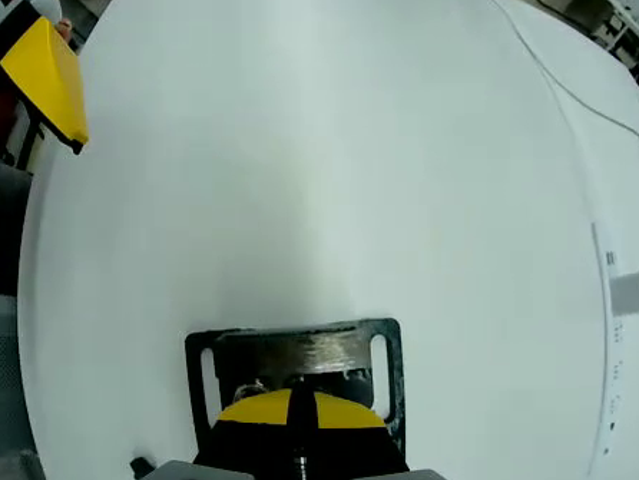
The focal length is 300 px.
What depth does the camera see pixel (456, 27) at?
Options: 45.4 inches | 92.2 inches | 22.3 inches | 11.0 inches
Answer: 11.0 inches
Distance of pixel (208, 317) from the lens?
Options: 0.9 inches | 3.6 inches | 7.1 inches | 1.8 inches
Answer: 7.1 inches
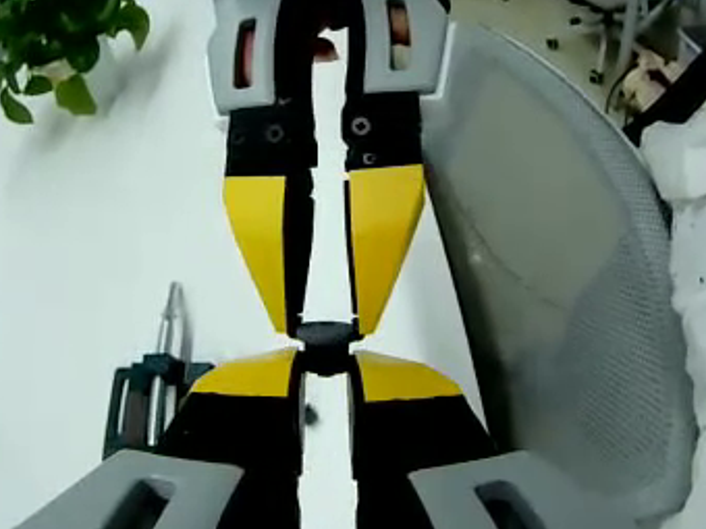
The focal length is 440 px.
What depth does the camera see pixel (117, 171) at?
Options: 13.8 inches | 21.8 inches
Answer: 21.8 inches
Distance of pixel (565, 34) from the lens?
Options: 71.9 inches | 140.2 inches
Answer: 71.9 inches
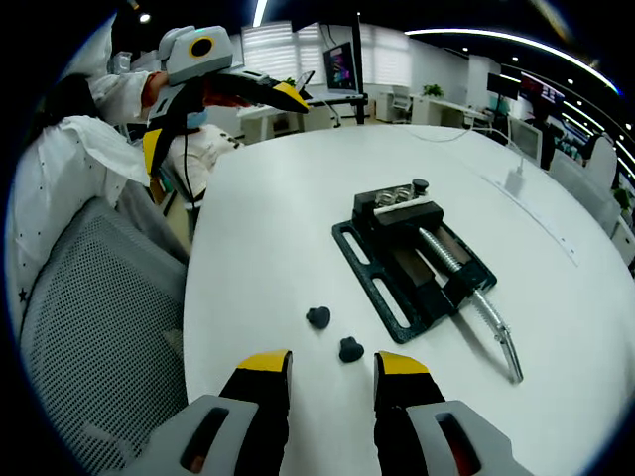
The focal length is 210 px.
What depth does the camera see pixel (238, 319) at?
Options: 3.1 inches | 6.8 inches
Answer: 6.8 inches
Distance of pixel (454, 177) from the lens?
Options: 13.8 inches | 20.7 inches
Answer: 13.8 inches
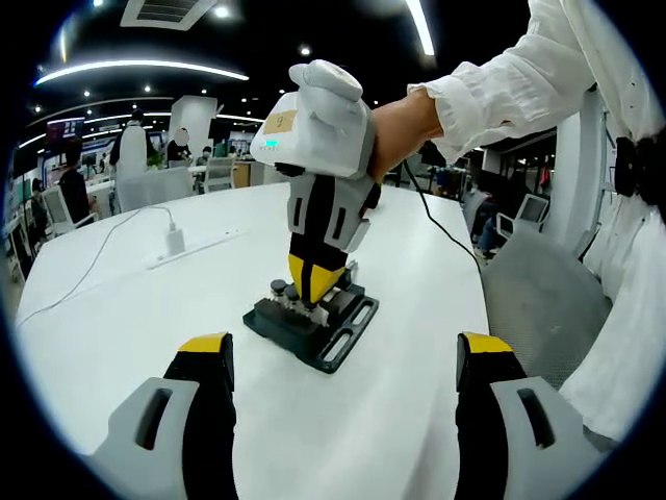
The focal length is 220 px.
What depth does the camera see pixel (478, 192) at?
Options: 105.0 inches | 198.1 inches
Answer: 105.0 inches
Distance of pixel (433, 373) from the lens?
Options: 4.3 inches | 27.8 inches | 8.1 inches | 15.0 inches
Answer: 8.1 inches
